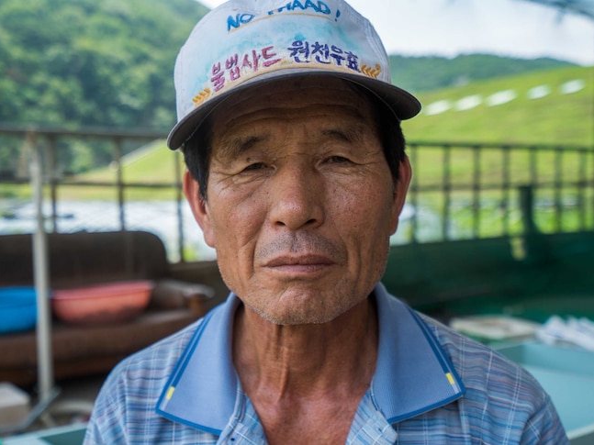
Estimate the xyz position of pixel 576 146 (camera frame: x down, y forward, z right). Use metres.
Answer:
(-0.54, 4.69, 1.99)

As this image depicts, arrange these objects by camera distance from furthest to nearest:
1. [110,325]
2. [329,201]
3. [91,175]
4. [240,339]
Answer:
1. [91,175]
2. [110,325]
3. [240,339]
4. [329,201]

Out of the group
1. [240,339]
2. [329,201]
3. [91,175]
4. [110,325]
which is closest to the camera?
[329,201]

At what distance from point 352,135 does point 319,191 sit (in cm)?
10

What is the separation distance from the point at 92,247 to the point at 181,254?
72 cm

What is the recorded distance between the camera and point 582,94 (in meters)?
4.61

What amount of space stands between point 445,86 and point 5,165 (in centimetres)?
312

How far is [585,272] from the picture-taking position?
15.6 feet

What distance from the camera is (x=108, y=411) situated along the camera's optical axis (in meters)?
0.94

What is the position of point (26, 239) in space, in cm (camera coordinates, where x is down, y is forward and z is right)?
(10, 399, -169)

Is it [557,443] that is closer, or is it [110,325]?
[557,443]

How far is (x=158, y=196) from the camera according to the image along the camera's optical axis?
4.95m

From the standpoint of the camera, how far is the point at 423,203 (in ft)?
16.0

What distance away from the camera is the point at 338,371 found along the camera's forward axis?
0.99 metres

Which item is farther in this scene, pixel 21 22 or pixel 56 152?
pixel 21 22

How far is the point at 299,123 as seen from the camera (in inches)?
34.0

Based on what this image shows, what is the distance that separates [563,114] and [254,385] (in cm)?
426

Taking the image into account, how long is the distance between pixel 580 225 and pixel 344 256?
4.44m

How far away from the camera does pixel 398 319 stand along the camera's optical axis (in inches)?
39.3

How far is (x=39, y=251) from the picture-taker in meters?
3.10

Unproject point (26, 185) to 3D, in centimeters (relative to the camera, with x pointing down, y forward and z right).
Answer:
(-25, 439, -185)

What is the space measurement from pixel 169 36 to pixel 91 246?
2.03 metres
